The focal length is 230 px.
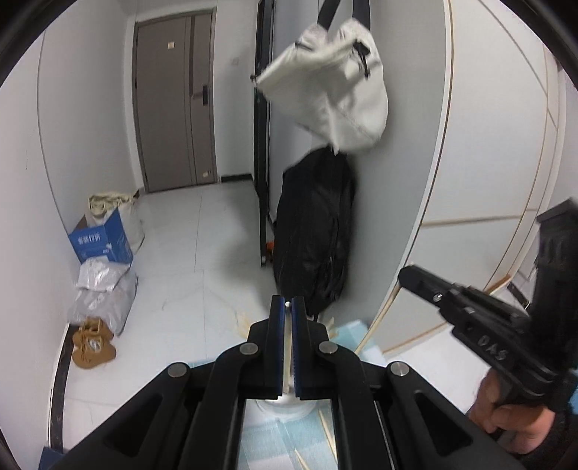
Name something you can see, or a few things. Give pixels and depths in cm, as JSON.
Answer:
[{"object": "brown door", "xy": [174, 101], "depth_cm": 178.9}]

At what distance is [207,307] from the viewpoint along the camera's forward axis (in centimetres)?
104.0

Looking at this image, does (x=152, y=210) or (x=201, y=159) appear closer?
(x=152, y=210)

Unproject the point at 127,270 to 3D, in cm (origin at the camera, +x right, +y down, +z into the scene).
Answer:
(-91.7, 19.1, 106.1)

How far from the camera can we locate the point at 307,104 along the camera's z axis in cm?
32.3

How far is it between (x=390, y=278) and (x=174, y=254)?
1348 mm

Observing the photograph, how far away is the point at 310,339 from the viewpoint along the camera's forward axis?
0.083 m

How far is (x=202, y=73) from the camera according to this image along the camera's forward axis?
1.709 metres

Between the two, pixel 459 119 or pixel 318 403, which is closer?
pixel 459 119

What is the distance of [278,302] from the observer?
10.8 cm

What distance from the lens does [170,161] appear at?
7.051ft

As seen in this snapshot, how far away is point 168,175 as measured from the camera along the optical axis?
7.292 feet

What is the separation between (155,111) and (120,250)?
1530 mm

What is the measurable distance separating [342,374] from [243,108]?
8.168ft

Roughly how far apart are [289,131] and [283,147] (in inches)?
5.15

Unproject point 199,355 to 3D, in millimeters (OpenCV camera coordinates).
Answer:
(-378, 503, 819)

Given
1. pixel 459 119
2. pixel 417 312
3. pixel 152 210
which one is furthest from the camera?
pixel 152 210

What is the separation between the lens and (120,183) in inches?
65.71
